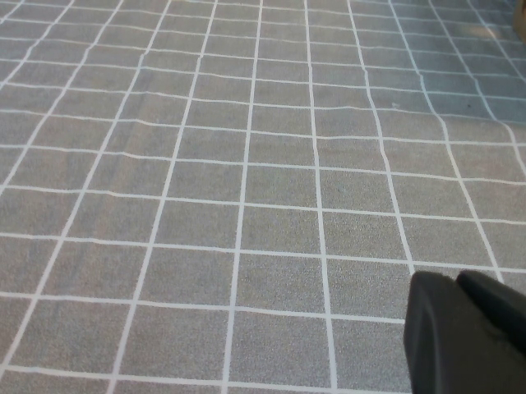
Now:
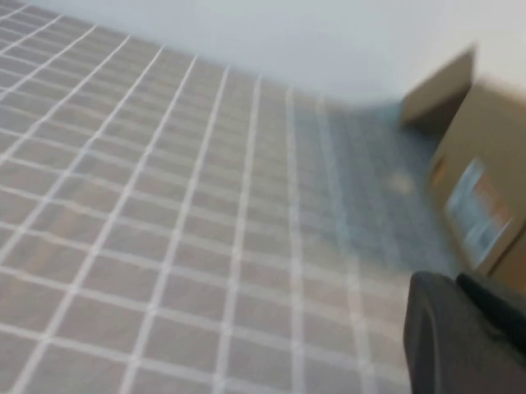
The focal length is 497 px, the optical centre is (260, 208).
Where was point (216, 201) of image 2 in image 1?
[283, 89]
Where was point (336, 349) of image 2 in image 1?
[442, 211]
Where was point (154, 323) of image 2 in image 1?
[247, 216]
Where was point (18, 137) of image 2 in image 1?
[75, 66]
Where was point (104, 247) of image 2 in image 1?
[180, 155]
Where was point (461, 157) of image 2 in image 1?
out of view
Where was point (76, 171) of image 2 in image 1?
[136, 89]
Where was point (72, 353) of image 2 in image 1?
[175, 255]
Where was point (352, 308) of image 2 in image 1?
[452, 167]
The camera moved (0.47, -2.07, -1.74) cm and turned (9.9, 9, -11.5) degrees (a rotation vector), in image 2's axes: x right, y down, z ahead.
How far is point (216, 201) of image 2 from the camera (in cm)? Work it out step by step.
In image 1: (283, 89)
Lens distortion: small
With the camera's turn undone = (283, 89) rotated by (-9.9, -9, 11.5) degrees = (220, 176)
Parallax in y = 176 - 201 = -25 px
Pixels from centre = 176 - 208 = -32 px
Depth = (focal length · move down - pixels from centre · move ahead) / parallax = (497 · (-2.07) - (-32) · (-1.74)) / (-25) = (-1028.79 - 55.68) / (-25) = -1084.47 / (-25) = 43.4 cm
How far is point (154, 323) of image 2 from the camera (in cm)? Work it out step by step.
In image 1: (247, 216)
Lens distortion: small
With the camera's turn undone = (247, 216) rotated by (-9.9, -9, 11.5) degrees = (157, 293)
Parallax in y = 293 - 323 = -30 px
Pixels from centre = 293 - 208 = 85 px
Depth = (focal length · move down - pixels from centre · move ahead) / parallax = (497 · (-2.07) - 85 · (-1.74)) / (-30) = (-1028.79 - (-147.9)) / (-30) = -880.89 / (-30) = 29.4 cm
